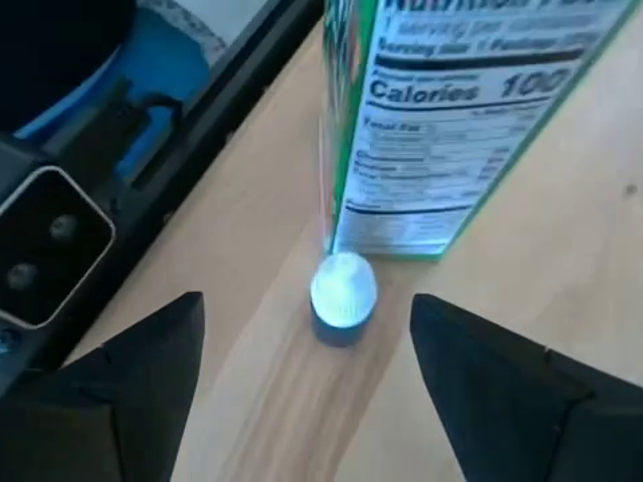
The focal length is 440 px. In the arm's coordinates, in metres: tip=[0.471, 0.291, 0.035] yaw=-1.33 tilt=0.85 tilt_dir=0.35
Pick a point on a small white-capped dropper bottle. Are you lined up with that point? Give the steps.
Small white-capped dropper bottle: pixel (343, 291)
Where the gripper would land if it went straight down: (316, 350)
Gap right in the picture ≈ 0.008 m
Gap up in the picture ≈ 0.007 m
Picture right, in the arm's axes = (cos(yaw), sin(yaw)) = (cos(-1.33), sin(-1.33)) = (0.238, -0.971)
Picture up, in the arm's axes = (-sin(yaw), cos(yaw)) = (0.971, 0.238)
Move = gap right · picture right + gap up · picture up = 0.008 · (0.238, -0.971) + 0.007 · (0.971, 0.238) = (0.009, -0.006) m
Target = tip + move = (0.471, 0.291) + (0.009, -0.006) = (0.480, 0.285) m
Distance to move = √(0.009² + (-0.006)²) = 0.011 m
Lined up (within 0.02 m)? 0.011 < 0.02, so yes
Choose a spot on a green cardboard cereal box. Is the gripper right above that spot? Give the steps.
Green cardboard cereal box: pixel (454, 121)
Where the gripper would land if it went straight down: (316, 350)
Gap right in the picture ≈ 0.030 m
Gap up in the picture ≈ 0.027 m
Picture right, in the arm's axes = (cos(yaw), sin(yaw)) = (cos(-1.33), sin(-1.33)) = (0.238, -0.971)
Picture up, in the arm's axes = (-sin(yaw), cos(yaw)) = (0.971, 0.238)
Move = gap right · picture right + gap up · picture up = 0.030 · (0.238, -0.971) + 0.027 · (0.971, 0.238) = (0.033, -0.023) m
Target = tip + move = (0.471, 0.291) + (0.033, -0.023) = (0.504, 0.268) m
Distance to move = √(0.033² + (-0.023)²) = 0.040 m
Lined up (within 0.02 m)? 0.040 ≥ 0.02, so no
